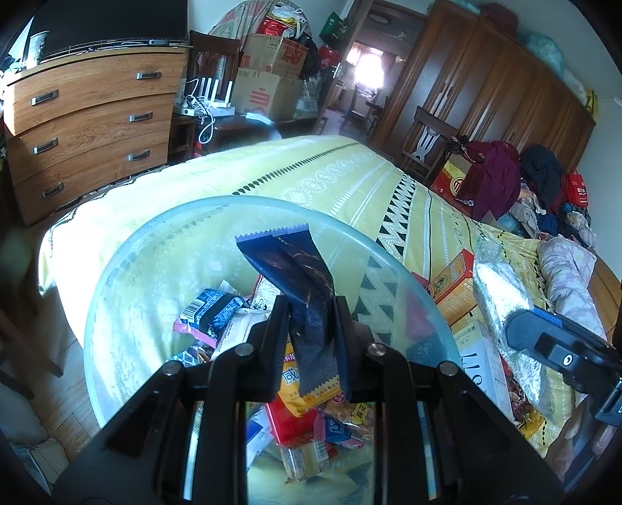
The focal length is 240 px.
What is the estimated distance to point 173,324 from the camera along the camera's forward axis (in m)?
0.227

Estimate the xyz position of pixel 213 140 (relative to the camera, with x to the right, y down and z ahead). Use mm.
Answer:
(-496, -565, 1101)

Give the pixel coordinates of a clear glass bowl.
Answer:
(128, 280)

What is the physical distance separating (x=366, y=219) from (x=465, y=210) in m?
1.297

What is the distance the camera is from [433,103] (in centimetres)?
156.1

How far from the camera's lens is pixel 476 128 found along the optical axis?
1474 millimetres

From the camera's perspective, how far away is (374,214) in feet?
2.148

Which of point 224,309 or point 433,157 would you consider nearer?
point 224,309

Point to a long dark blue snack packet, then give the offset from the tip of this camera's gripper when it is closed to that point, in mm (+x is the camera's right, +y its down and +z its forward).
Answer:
[299,280], offset (-3, -20, -24)

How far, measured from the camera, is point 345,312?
0.100 metres

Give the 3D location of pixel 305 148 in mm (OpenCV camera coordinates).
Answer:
(-7, -360, 822)

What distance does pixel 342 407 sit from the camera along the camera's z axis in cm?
18.6

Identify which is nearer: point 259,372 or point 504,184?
point 259,372

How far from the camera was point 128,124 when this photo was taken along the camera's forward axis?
2.129ft

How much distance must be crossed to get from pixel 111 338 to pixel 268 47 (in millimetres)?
1670

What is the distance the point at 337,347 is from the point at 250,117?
1.557m

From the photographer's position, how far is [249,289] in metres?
0.322

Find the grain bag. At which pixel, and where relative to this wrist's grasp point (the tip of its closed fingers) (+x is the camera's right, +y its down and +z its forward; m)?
(502,295), offset (0.089, -0.013, -0.050)

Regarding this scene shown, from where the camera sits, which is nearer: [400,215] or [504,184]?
[400,215]

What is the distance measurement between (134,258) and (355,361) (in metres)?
0.175
